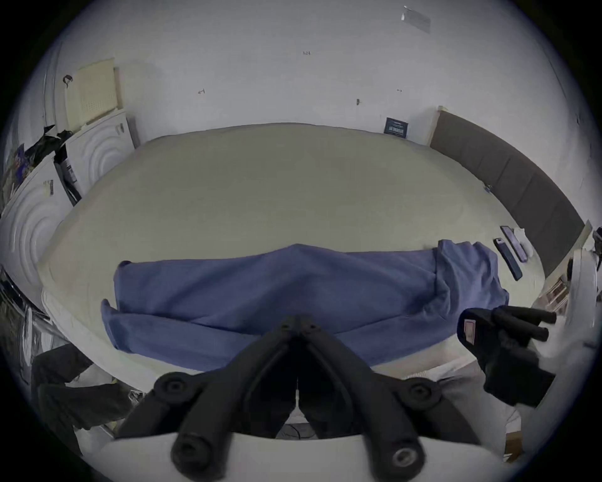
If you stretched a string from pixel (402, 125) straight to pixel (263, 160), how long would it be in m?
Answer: 1.086
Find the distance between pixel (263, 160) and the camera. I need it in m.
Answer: 0.482
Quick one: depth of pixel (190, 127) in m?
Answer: 0.885
